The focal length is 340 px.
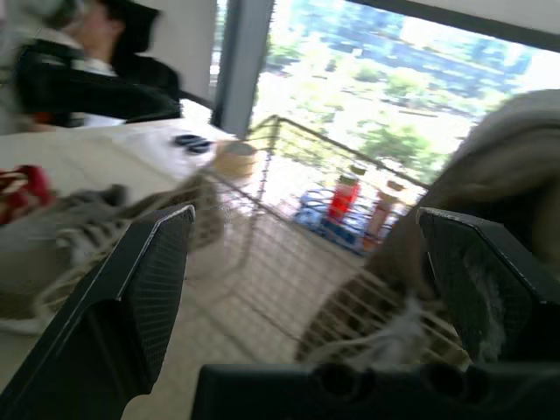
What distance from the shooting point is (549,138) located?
0.486 ft

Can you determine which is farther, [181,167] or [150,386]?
[181,167]

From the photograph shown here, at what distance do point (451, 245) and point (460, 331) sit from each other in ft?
0.07

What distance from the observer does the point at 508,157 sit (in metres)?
0.14

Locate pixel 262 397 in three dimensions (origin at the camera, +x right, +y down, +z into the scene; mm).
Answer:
(-2, 26, 48)

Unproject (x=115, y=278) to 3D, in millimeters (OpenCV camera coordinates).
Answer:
(-30, 13, 63)

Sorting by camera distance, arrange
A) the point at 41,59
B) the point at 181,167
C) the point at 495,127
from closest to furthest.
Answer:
the point at 495,127 < the point at 41,59 < the point at 181,167

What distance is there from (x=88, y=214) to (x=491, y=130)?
0.42 meters

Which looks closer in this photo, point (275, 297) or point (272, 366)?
point (272, 366)

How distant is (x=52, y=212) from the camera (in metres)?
0.41

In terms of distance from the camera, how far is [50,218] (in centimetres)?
40.0

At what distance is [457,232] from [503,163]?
85 mm

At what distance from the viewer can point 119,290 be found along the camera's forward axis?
0.06 meters

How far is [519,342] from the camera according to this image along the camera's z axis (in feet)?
0.20

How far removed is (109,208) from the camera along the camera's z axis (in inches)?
17.08

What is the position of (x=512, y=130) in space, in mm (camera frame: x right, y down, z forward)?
(107, -36, 154)

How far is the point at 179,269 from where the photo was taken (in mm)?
92

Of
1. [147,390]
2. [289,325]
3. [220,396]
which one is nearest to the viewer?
[220,396]

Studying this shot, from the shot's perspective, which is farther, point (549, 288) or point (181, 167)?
point (181, 167)

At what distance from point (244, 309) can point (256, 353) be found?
0.06 meters

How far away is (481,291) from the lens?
0.07 meters

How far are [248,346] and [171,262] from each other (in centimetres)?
31.2

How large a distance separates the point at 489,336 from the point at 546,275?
0.054ft
